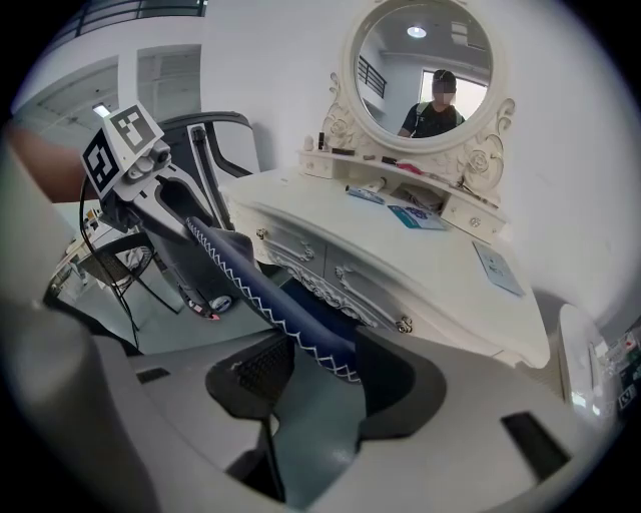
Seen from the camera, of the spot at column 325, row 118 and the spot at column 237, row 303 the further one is the spot at column 237, row 303.
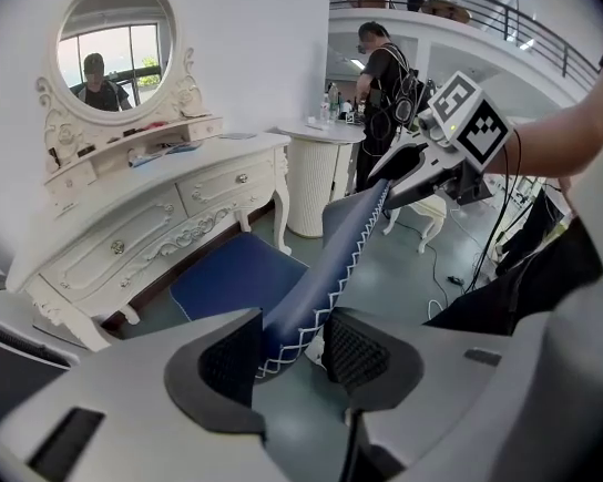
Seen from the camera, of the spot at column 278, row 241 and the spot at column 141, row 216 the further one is the spot at column 278, row 241.
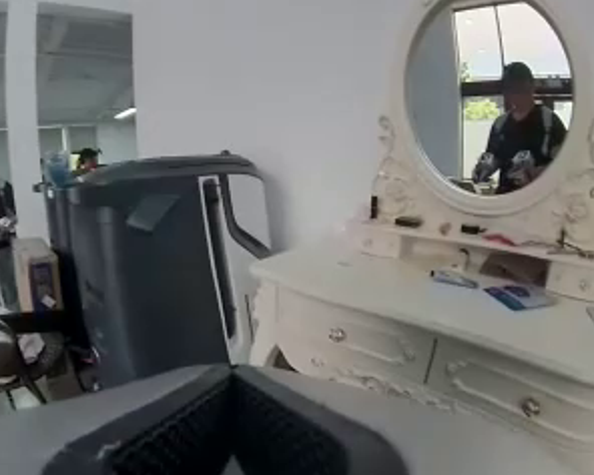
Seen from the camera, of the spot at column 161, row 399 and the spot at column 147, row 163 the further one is the spot at column 147, row 163.
